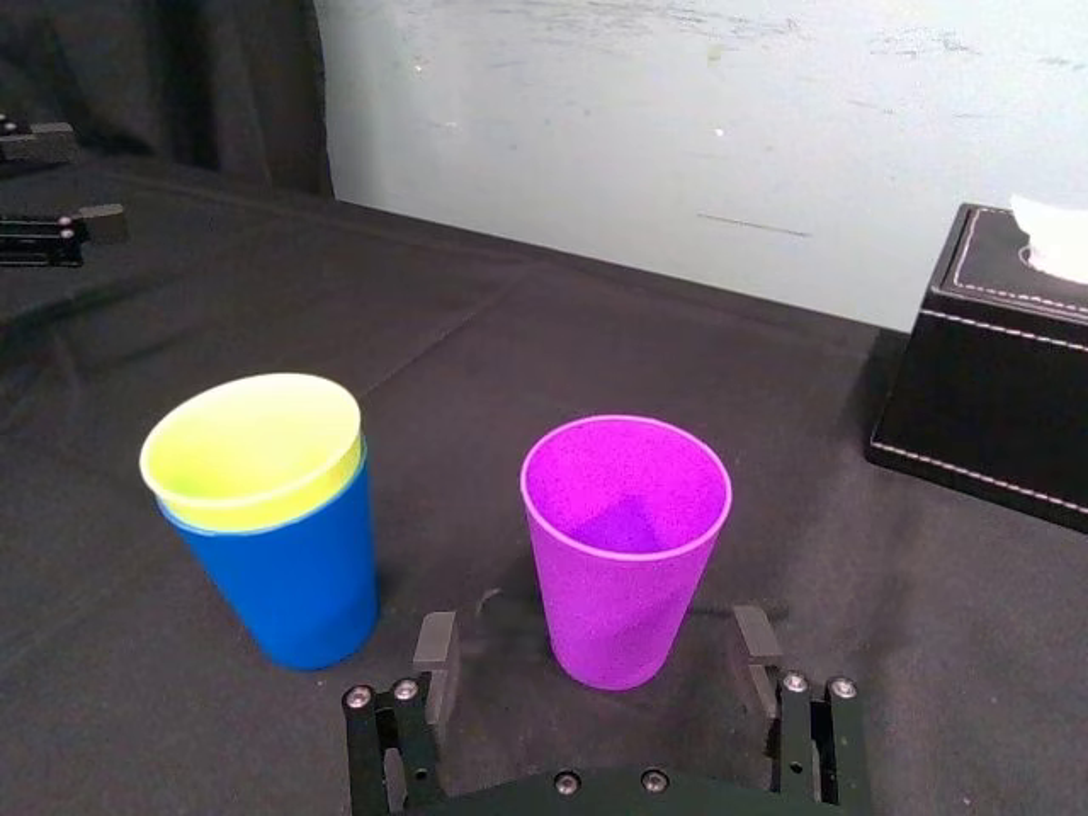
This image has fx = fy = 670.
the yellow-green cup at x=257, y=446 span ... 10 cm
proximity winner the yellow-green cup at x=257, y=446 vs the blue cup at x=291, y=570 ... the blue cup
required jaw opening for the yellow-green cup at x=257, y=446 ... 6 cm
